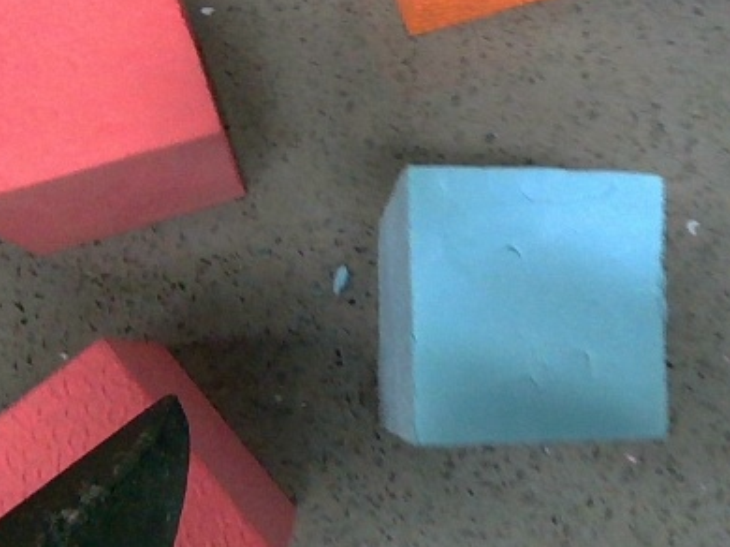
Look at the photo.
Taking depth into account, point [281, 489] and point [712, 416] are 13.4cm apart.
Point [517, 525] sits 21.3cm from the camera.
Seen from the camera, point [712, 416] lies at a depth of 22.5cm.
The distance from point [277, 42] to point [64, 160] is 9.4cm.
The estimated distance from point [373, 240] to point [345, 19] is 7.1cm.
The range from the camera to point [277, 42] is 23.1cm.
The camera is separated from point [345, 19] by 23.5cm.
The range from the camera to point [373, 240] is 22.2cm.
